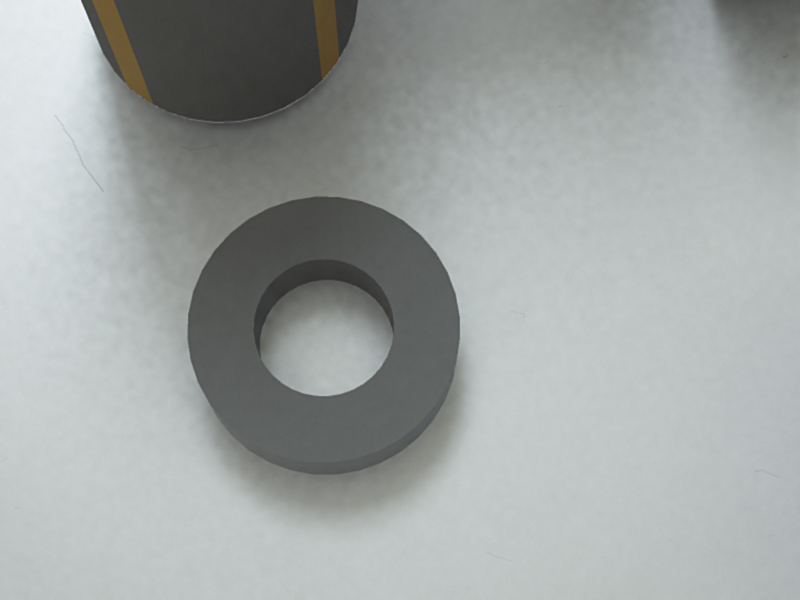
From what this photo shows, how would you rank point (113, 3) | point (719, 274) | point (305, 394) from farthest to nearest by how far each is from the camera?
point (719, 274) > point (305, 394) > point (113, 3)

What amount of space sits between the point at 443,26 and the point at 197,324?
0.101 metres

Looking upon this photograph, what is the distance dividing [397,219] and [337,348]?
1.40 inches

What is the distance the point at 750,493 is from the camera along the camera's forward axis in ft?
1.375

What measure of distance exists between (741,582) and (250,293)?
0.131m

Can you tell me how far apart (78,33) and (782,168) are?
17.7cm

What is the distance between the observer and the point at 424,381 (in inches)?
15.99

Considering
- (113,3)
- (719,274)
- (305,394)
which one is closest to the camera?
(113,3)

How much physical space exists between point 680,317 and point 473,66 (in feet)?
0.264

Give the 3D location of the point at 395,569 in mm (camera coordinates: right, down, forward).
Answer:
(-1, 62, 415)

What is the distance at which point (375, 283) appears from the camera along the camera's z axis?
1.359 ft

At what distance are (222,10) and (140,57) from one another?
0.132ft

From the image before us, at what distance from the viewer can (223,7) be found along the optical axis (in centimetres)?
37.0

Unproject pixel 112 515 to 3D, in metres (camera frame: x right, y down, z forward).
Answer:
(-0.067, 0.050, 0.418)

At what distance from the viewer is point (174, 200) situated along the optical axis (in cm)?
43.6

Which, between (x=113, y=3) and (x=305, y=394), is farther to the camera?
(x=305, y=394)

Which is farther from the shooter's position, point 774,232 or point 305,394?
point 774,232

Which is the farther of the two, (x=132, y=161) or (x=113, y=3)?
(x=132, y=161)

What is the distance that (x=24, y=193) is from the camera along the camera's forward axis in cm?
43.7

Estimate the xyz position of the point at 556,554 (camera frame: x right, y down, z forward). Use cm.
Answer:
(3.6, 5.9, 41.6)

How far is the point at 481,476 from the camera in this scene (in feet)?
1.378

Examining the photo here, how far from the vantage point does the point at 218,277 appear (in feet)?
1.351

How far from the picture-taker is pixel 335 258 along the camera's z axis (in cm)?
41.3
